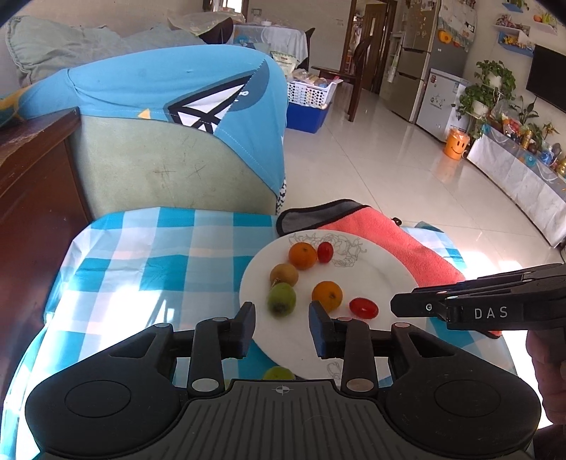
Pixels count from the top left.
Does pixel (368, 115) lie farther from the camera than pixel (433, 355)? (yes/no)
Yes
Does pixel (425, 255) lie farther from the camera than pixel (353, 28)? (yes/no)
No
Does pixel (362, 119) lie farther from the camera than pixel (485, 233)? (yes/no)
Yes
Work out how far pixel (403, 306) is from the camera's viewpoint. Measure in cm.
In camera coordinates, pixel (403, 306) has a depth of 18.4 cm.
